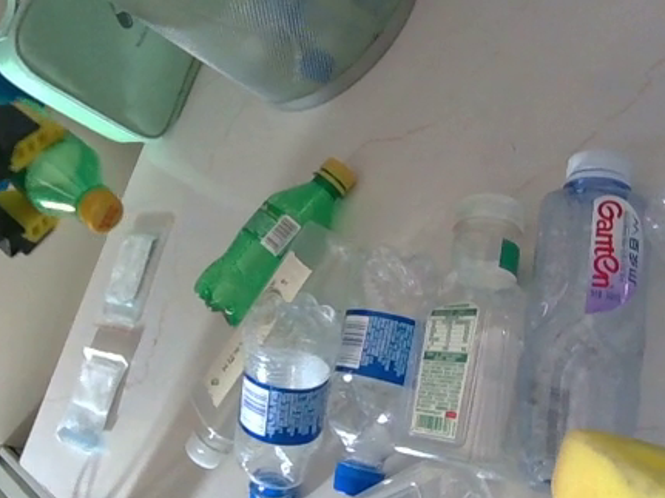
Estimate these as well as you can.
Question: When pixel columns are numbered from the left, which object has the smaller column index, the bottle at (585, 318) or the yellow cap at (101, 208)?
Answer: The yellow cap

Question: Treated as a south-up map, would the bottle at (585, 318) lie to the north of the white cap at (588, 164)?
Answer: Yes

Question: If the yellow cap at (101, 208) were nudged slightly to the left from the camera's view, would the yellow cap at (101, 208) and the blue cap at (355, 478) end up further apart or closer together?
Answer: Further apart

